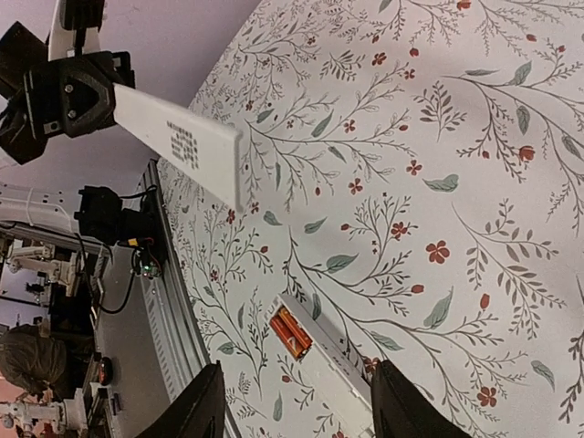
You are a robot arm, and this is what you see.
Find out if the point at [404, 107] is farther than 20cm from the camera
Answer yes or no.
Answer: yes
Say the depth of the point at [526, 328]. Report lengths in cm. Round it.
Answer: 14cm
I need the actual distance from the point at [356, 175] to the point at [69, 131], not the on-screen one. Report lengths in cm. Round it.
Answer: 24cm
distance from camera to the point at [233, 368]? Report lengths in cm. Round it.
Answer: 31cm
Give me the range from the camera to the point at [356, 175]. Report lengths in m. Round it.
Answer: 0.26m
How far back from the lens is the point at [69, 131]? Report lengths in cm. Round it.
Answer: 20cm
